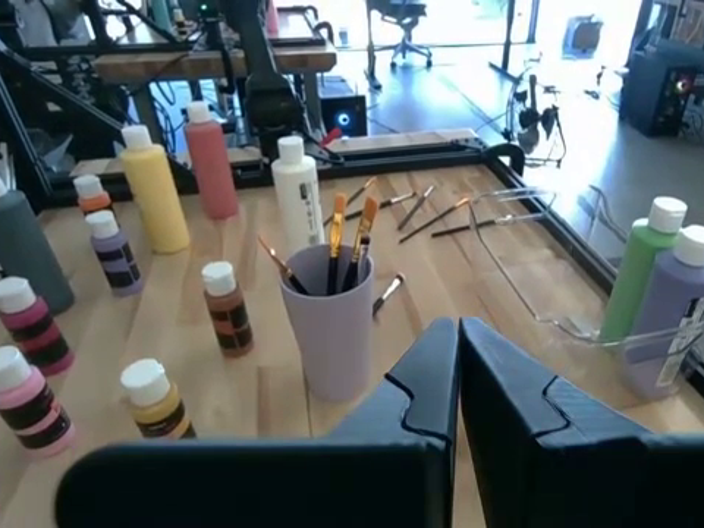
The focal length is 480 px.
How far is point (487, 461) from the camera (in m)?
0.081
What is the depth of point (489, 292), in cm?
57.0
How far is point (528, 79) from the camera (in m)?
2.641
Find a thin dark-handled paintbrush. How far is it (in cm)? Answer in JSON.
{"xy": [341, 197], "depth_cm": 40.6}
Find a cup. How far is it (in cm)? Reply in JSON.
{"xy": [330, 320], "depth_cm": 37.1}
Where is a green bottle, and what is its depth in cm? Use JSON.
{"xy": [653, 233], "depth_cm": 41.2}
